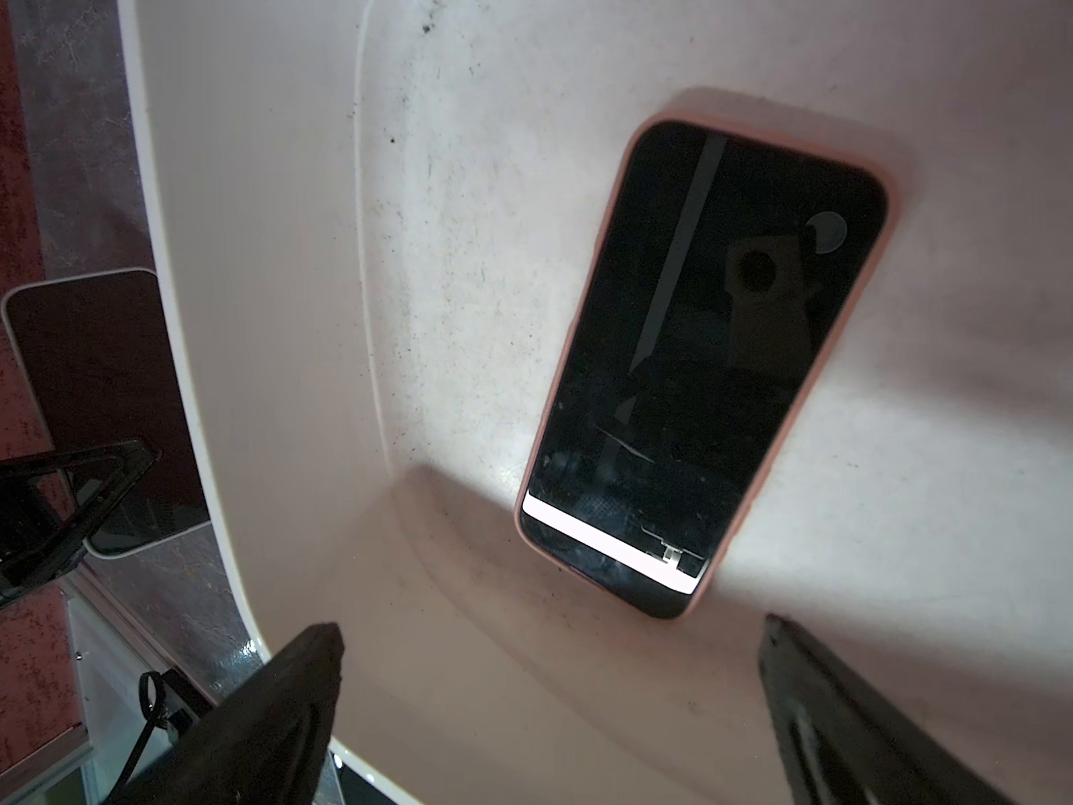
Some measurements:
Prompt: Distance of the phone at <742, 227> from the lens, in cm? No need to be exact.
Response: 14 centimeters

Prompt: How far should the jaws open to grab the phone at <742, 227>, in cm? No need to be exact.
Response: 8 centimeters

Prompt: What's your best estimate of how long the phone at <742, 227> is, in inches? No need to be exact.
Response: 6 inches

